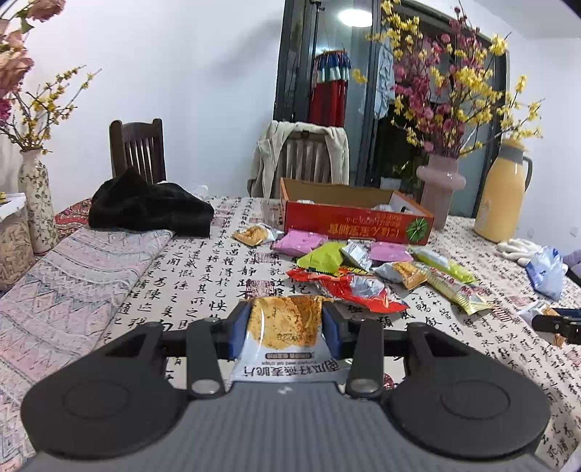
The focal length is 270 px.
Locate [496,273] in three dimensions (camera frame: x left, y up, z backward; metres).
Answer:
(-0.455, -0.069, -0.454)

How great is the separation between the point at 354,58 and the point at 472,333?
2289mm

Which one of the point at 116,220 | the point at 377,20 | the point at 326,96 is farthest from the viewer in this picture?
the point at 377,20

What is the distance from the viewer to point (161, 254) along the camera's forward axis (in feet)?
1.346

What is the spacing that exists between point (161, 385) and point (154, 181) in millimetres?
1222

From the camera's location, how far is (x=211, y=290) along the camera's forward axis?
1.116 ft

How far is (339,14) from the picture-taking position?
1.624 m

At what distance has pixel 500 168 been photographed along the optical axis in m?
0.586

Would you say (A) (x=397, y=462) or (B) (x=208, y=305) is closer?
(A) (x=397, y=462)

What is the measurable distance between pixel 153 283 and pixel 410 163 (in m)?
4.137

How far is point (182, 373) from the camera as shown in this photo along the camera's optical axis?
0.215 metres

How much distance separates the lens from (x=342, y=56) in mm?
1285

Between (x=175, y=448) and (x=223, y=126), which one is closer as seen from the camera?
(x=175, y=448)

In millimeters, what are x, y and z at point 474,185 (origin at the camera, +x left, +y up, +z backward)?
(-1957, 579, -2280)

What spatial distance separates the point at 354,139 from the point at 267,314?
2.353 m

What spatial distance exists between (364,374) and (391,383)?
0.204m

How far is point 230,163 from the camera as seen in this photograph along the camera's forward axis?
1908 millimetres

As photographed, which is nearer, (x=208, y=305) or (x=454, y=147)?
(x=208, y=305)

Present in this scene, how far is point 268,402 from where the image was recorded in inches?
2.13

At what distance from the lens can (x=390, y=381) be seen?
22.5 cm

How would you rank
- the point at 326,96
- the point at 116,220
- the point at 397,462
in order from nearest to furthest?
1. the point at 397,462
2. the point at 116,220
3. the point at 326,96

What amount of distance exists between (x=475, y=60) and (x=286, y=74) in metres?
1.591

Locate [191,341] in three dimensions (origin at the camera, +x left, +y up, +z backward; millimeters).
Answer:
(31, -33, -80)
